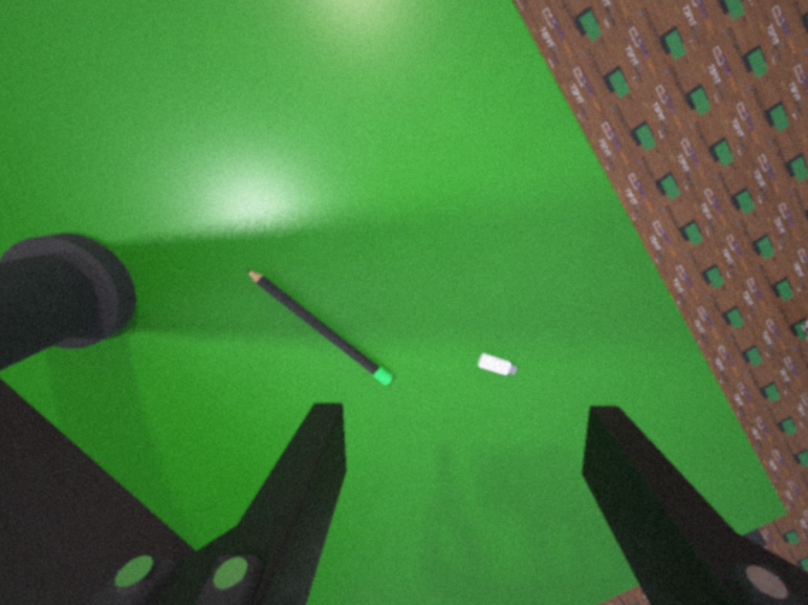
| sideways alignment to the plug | right: 1.8 inches |
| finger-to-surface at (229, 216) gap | 9.9 inches |
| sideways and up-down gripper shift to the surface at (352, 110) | left: 2.7 inches; up: 5.0 inches |
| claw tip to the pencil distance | 8.1 inches |
